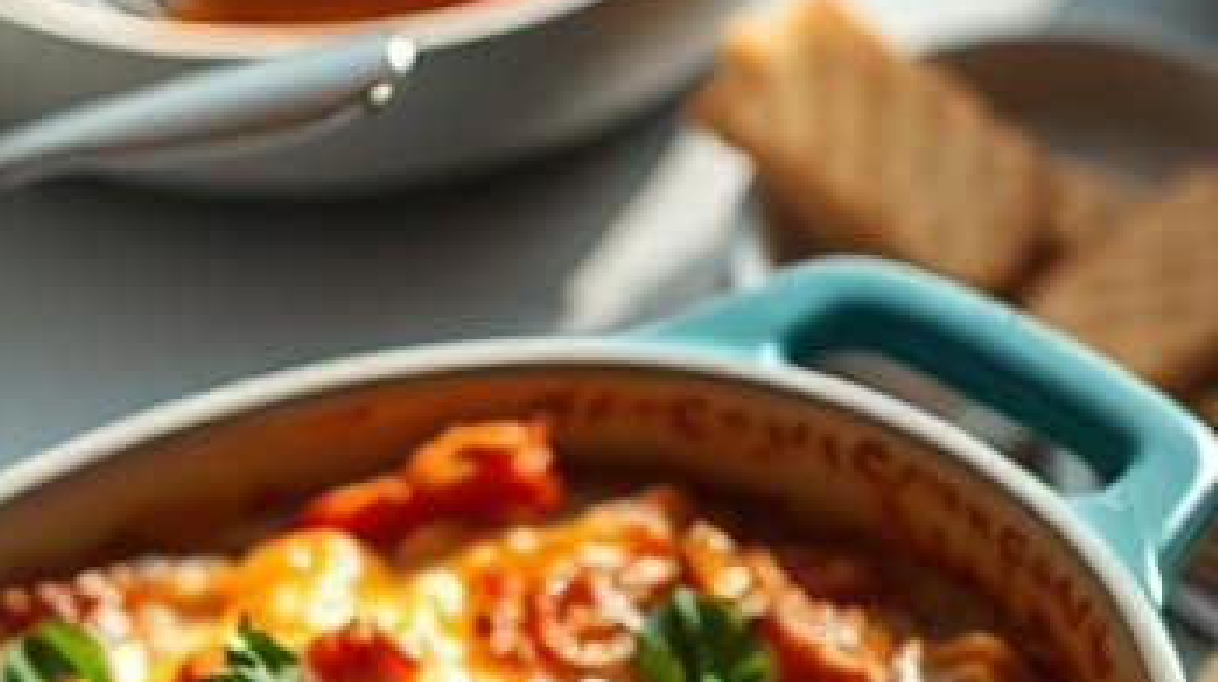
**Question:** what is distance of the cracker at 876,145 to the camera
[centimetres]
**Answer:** 107.2 cm.

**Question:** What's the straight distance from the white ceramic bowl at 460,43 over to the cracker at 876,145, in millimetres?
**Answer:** 70 mm.

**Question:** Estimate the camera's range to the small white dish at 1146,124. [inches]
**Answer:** 43.8 in.

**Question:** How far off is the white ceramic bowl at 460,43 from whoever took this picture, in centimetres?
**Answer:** 107.4 cm.

